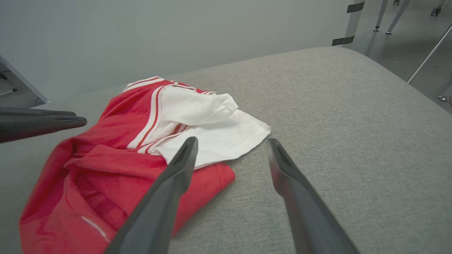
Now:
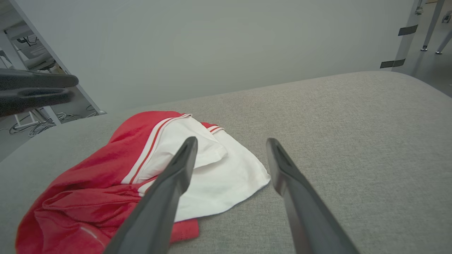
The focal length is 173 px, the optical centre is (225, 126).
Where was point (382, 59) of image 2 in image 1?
[333, 37]
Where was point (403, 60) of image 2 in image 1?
[352, 37]
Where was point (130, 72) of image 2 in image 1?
[76, 54]
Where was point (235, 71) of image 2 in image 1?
[193, 51]
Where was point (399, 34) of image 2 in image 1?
[348, 11]
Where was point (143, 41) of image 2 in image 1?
[86, 18]
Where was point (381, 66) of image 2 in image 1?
[333, 43]
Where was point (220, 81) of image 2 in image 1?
[179, 62]
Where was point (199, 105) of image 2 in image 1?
hidden
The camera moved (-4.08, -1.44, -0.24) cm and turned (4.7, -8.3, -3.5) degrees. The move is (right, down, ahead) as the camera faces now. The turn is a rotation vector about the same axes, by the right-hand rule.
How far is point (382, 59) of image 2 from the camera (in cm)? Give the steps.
Match in image 1: (333, 37)
Lens distortion: too large to triangulate
Depth by eye ≈ 50.1 cm
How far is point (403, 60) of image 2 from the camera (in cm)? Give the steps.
Match in image 1: (352, 37)
Lens distortion: too large to triangulate
Depth by eye ≈ 49.1 cm
